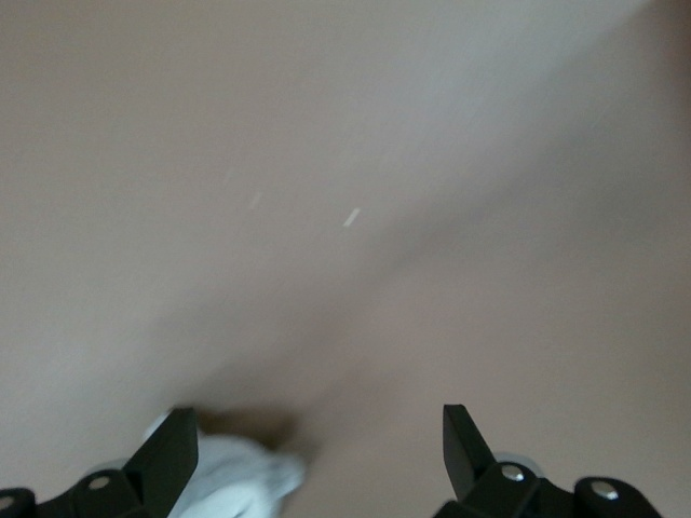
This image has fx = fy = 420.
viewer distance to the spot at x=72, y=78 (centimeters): 27.6
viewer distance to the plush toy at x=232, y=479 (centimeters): 29.0
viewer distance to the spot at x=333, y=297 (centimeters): 29.6
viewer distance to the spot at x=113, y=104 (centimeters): 27.9
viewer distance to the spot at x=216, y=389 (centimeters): 30.1
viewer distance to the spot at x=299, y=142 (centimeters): 28.5
